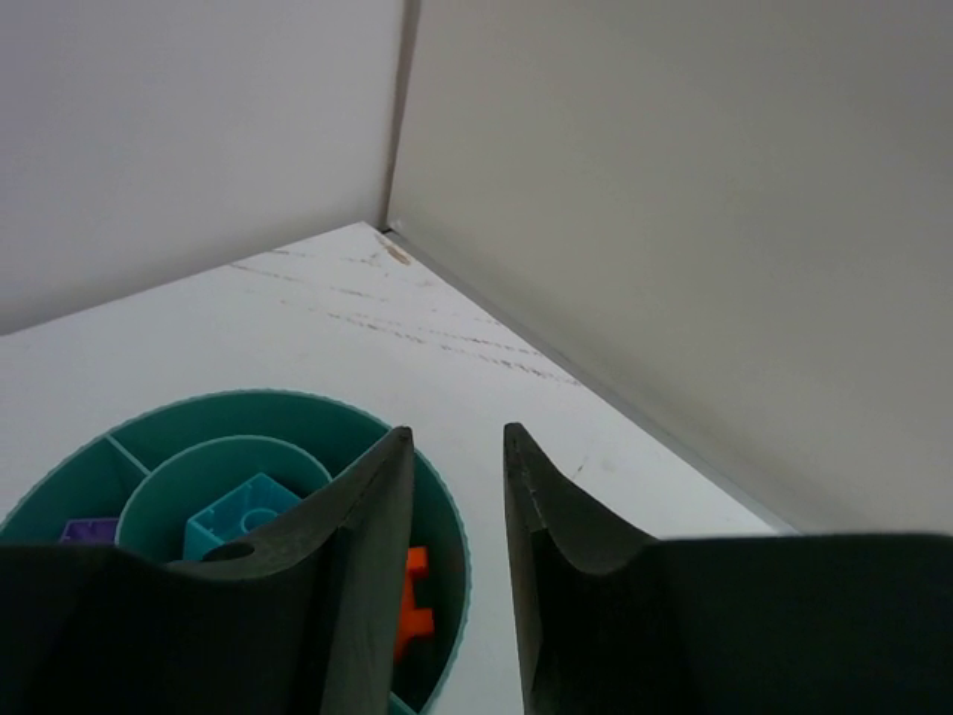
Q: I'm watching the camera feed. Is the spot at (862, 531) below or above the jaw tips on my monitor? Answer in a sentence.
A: In the camera image, the spot at (862, 531) is below the jaw tips.
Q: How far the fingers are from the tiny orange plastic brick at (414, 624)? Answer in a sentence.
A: The fingertips are 0.102 meters from the tiny orange plastic brick at (414, 624).
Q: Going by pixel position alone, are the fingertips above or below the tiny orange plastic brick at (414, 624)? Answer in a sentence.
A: The fingertips appear above the tiny orange plastic brick at (414, 624) in the picture.
